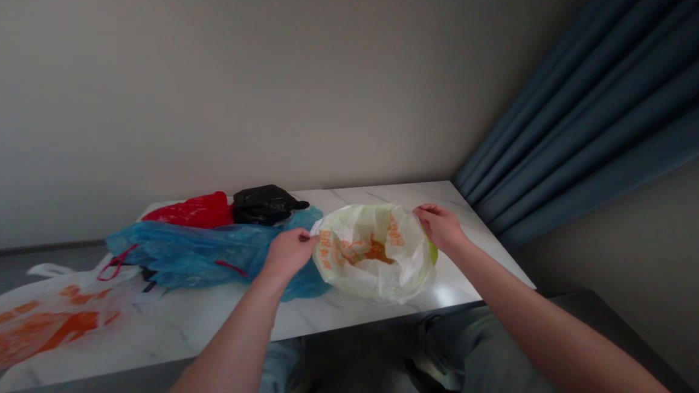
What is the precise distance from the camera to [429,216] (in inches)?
13.73

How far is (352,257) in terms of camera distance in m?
0.483

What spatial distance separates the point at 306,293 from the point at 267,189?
429 millimetres

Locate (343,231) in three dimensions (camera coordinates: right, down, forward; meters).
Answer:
(-0.013, 0.108, 0.445)

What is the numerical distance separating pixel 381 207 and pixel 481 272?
0.866ft

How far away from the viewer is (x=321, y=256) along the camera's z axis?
38.3 centimetres

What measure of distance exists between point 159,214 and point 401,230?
0.667 metres

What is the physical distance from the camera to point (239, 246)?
52.3cm

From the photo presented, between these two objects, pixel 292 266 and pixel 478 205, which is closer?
pixel 292 266

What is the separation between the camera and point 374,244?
561 millimetres

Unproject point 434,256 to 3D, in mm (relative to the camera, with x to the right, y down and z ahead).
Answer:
(174, 164, 366)

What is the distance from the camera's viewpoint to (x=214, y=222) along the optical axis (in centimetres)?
61.1

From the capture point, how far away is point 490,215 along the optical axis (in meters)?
0.652

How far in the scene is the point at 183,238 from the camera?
489 millimetres

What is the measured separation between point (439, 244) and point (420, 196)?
20.10 inches

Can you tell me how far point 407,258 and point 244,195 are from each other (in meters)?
0.548

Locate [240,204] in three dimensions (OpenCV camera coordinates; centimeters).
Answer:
(-32.2, 3.3, 62.7)

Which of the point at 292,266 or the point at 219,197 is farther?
the point at 219,197

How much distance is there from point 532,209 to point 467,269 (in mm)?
432

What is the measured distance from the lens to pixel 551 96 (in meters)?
0.385
